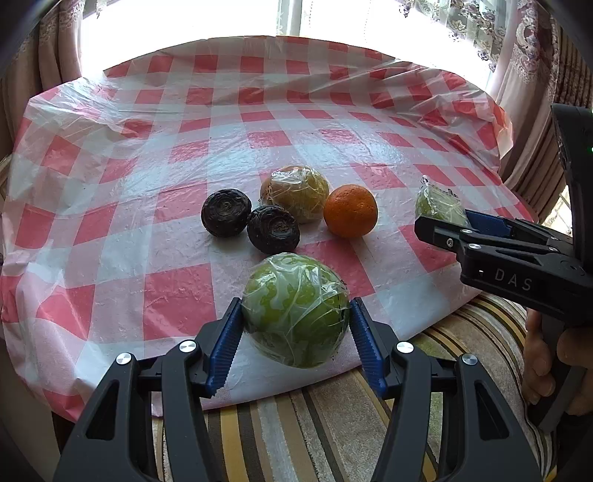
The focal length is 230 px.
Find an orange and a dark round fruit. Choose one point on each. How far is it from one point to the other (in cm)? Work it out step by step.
Orange: pixel (351, 211), depth ≈ 16.6 cm
Dark round fruit: pixel (227, 208), depth ≈ 17.2 cm
Gap in the image plane ≈ 9.5 cm
Depth gap = 17.2 − 16.6 = 0.6 cm
Distance = √(gap in the image plane² + depth gap²) = √(9.5² + 0.6²) = 9.5 cm
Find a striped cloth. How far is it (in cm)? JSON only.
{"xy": [299, 435], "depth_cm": 9.5}
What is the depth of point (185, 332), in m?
0.130
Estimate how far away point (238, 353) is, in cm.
12.7
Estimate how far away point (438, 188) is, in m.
0.161
